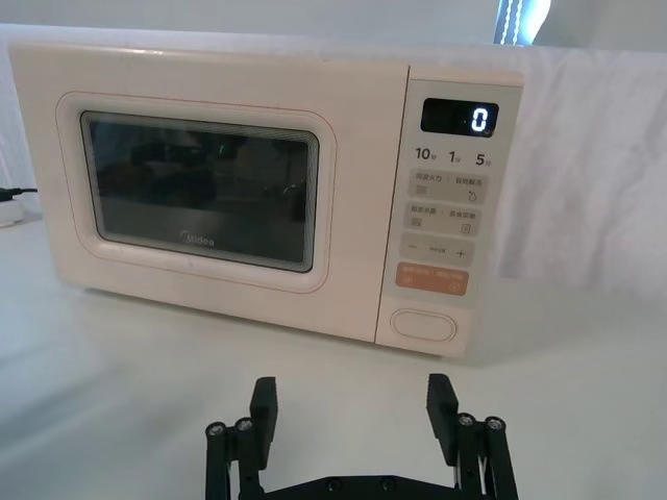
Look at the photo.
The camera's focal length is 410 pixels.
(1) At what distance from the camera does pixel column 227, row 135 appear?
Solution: 34.0 centimeters
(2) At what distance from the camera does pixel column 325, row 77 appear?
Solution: 30.4 centimeters
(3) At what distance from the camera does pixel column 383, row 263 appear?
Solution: 34.8 centimeters
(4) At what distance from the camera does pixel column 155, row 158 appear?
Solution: 36.1 centimeters
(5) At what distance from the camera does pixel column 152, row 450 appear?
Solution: 27.2 centimeters
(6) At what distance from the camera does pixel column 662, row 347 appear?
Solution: 43.5 centimeters
